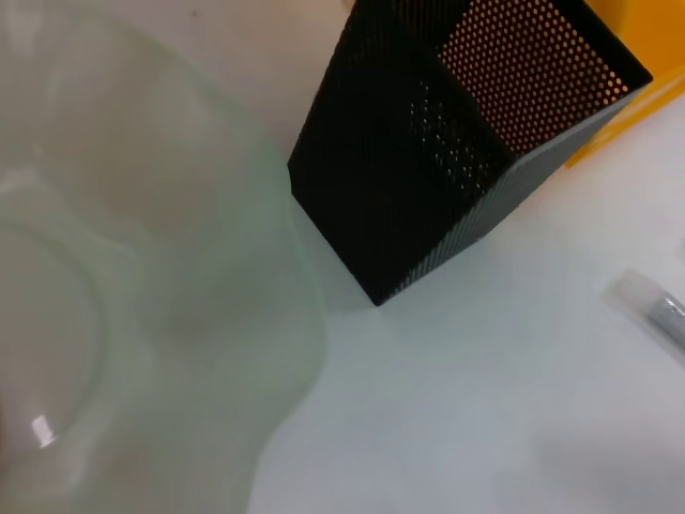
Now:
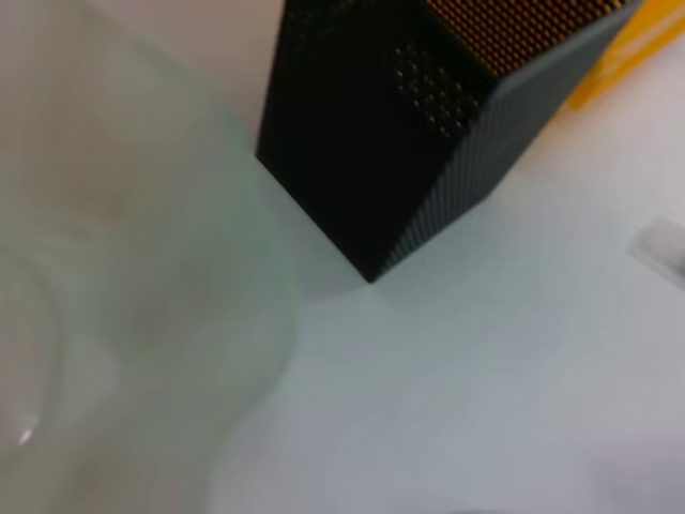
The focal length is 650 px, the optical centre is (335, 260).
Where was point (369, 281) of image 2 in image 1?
[376, 304]
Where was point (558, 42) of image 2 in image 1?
[565, 128]
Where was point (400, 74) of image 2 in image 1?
[431, 138]
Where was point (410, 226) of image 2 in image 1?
[421, 262]
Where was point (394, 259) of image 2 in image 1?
[401, 287]
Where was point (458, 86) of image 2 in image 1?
[480, 156]
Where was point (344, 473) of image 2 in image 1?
[344, 473]
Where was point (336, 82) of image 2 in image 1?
[372, 135]
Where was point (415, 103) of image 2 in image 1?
[441, 163]
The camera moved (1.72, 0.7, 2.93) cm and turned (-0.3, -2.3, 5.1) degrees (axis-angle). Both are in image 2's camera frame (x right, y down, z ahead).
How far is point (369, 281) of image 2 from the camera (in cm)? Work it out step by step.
In image 1: (376, 304)
Lens distortion: small
With the camera's turn undone = (376, 304) rotated by (0.3, 2.3, -5.1) degrees = (406, 296)
Parallax in x = 406 − 369 = 37 px
Pixels from centre = 406 − 335 = 71 px
Depth = (focal length × move right − pixels from centre × move ahead) ÷ parallax = (650 × 1.72 − 71 × 2.93) ÷ 37 = (1118 − 208.03) ÷ 37 = 909.97 ÷ 37 = 24.6 cm
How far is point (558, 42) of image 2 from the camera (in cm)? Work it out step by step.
In image 1: (565, 128)
Lens distortion: small
With the camera's turn undone = (565, 128) rotated by (0.3, 2.3, -5.1) degrees = (582, 101)
Parallax in y = 101 − 42 = 59 px
Pixels from centre = 101 − 260 = -159 px
Depth = (focal length × move down − pixels from centre × move ahead) ÷ parallax = (650 × 0.7 − (-159) × 2.93) ÷ 59 = (455 − (-465.87)) ÷ 59 = 920.87 ÷ 59 = 15.6 cm
